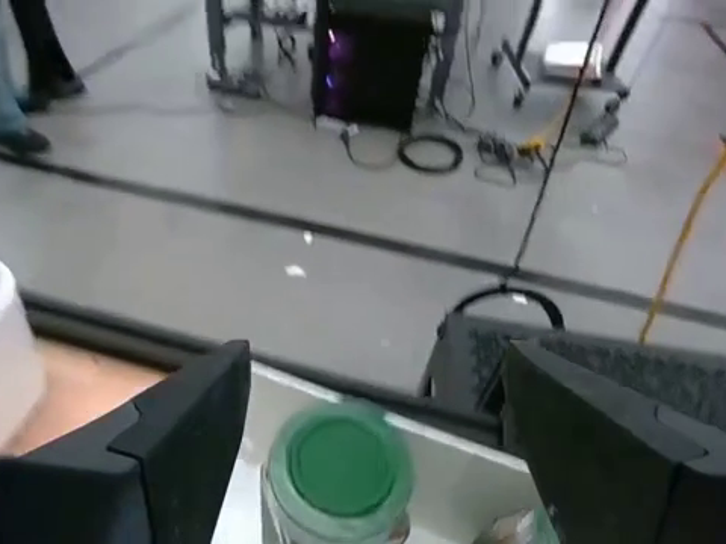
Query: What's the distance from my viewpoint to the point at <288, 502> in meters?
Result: 0.138 m
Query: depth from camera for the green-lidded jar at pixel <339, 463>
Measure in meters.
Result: 0.148 m
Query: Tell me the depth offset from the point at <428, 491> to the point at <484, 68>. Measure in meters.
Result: 2.687 m
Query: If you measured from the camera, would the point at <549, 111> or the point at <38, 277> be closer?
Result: the point at <38, 277>
